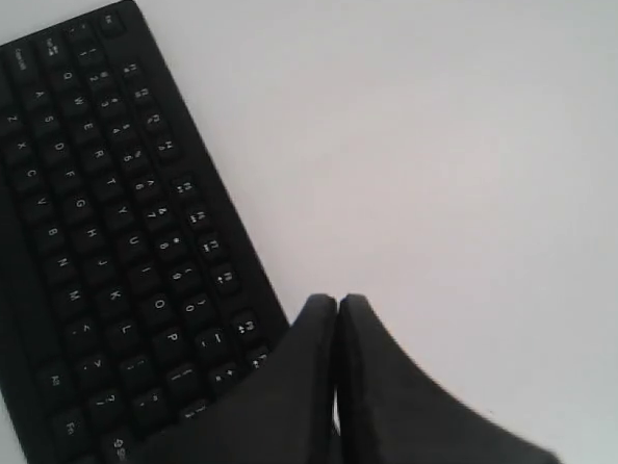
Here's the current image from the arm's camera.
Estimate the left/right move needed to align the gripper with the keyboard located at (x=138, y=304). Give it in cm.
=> Roughly 9.9 centimeters to the left for the keyboard located at (x=138, y=304).
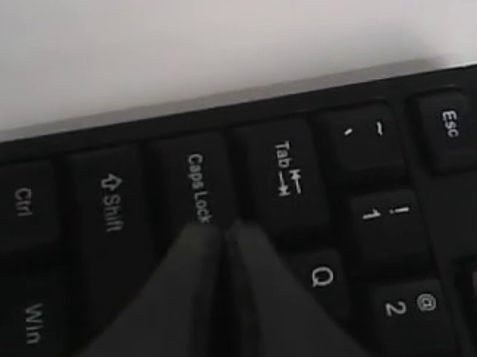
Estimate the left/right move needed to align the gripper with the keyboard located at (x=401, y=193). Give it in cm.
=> Roughly 3.8 centimeters to the right for the keyboard located at (x=401, y=193).
